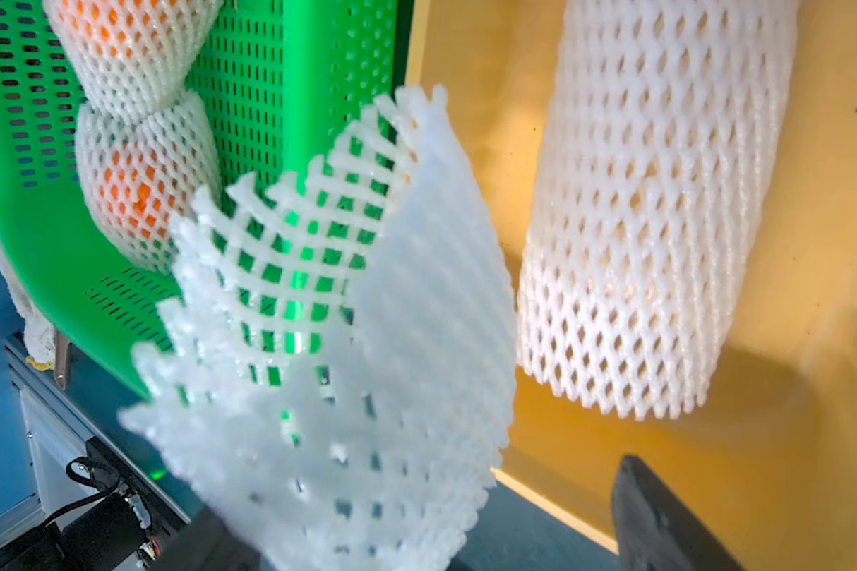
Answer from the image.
The perforated green plastic basket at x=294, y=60: left or right of the hand?
left

How far should I advance the hand so its fingertips are level with the perforated green plastic basket?
80 millimeters

